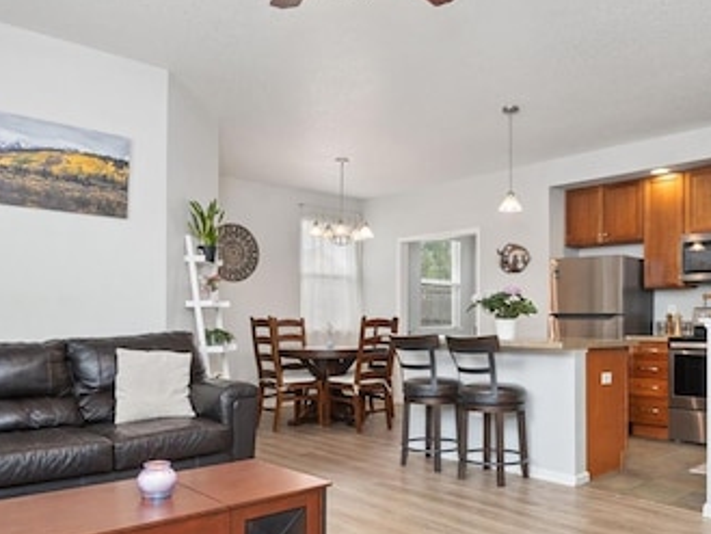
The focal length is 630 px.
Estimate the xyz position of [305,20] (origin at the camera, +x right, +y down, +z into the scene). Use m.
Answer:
(-0.26, -1.34, 3.57)

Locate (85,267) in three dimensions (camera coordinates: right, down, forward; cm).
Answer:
(-170, 1, 411)

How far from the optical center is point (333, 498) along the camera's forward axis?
3582 millimetres

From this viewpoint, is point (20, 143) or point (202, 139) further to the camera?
point (202, 139)

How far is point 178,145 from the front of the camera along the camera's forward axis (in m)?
4.69

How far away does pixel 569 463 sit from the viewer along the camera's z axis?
3.88 metres

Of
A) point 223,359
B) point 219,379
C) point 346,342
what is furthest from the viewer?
point 346,342

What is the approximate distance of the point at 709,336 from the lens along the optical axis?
3.37 metres

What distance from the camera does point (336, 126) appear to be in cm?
544

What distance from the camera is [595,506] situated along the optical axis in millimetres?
3388

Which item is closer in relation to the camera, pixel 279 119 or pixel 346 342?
pixel 279 119

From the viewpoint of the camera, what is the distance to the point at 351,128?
216 inches

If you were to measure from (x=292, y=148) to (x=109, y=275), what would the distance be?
2.47m

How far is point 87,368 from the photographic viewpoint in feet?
12.0

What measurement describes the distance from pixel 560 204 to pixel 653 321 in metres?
1.50

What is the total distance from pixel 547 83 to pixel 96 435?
3.55 m

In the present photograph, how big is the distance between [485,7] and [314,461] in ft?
10.4

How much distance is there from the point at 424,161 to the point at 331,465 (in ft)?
11.0

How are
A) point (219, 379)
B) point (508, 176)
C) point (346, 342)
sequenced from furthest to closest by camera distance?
point (346, 342)
point (508, 176)
point (219, 379)

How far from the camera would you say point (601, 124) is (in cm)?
517

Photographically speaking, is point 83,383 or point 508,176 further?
point 508,176

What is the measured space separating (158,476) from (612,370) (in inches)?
130

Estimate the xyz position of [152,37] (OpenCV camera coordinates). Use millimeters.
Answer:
(-1196, -1351, 3937)
